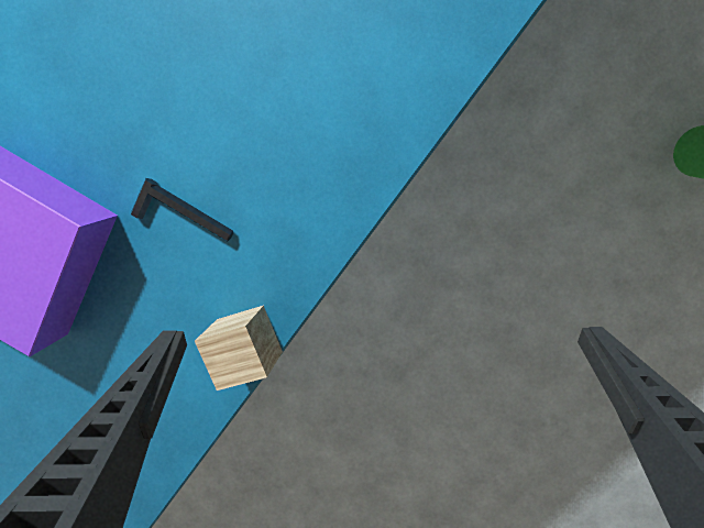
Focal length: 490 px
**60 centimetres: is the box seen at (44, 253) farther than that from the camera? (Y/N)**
N

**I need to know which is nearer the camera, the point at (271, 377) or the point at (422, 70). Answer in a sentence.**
The point at (422, 70) is nearer the lens.

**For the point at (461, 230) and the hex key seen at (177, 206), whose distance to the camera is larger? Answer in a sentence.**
My answer is the point at (461, 230).

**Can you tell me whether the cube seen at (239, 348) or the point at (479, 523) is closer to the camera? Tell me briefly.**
the cube seen at (239, 348)

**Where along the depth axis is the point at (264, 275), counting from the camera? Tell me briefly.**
About 34.1 centimetres.

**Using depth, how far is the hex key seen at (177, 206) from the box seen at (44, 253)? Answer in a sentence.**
I'd say 8.7 centimetres.

